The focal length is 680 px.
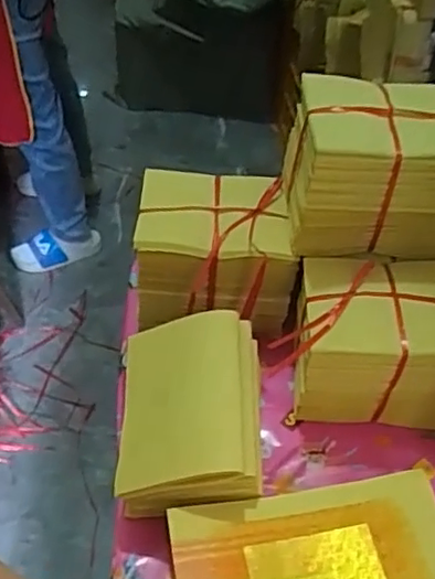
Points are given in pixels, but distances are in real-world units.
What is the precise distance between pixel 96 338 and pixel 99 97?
1015 mm

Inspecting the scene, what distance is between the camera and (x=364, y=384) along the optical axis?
618 millimetres

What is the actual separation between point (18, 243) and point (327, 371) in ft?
4.566

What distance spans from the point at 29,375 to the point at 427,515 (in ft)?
4.065

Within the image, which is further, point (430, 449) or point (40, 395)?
point (40, 395)

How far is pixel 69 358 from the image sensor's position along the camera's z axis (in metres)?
1.690

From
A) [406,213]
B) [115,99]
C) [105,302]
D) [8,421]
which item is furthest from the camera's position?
[115,99]

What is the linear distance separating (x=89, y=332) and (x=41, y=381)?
17.3 cm

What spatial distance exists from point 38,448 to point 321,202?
3.556 ft

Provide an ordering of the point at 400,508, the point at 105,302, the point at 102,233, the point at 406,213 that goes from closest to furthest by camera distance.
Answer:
1. the point at 400,508
2. the point at 406,213
3. the point at 105,302
4. the point at 102,233

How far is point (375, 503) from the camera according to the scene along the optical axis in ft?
1.854

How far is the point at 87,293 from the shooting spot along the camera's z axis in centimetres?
175.4

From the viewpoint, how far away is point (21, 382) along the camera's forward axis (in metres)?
1.600

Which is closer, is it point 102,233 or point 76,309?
point 76,309

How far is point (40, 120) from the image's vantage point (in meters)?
1.577

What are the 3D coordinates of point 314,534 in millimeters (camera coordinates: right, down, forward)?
(80, 204, 548)

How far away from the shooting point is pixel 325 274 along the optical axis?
646 mm

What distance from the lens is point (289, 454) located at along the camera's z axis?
0.656m

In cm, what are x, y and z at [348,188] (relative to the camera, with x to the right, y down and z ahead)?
(11.7, -9.0, 60.7)

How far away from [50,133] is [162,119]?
760 mm

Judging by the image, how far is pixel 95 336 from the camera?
1.701m

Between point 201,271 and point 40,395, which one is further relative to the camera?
point 40,395

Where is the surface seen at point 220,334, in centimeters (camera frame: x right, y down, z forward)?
(0.3, 4.3, 64.3)
